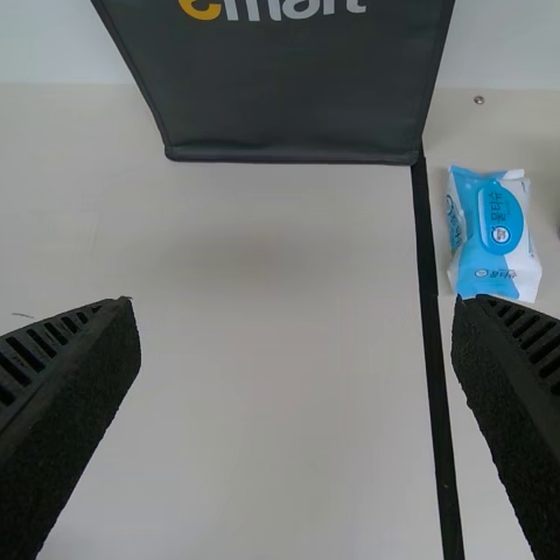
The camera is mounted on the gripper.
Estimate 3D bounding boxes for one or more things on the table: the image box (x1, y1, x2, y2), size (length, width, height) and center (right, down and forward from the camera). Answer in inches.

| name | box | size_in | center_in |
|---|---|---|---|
| blue wet wipes pack | [447, 167, 542, 303] | [5.2, 3.3, 2.3] | [8.3, -1.8, 17.7] |

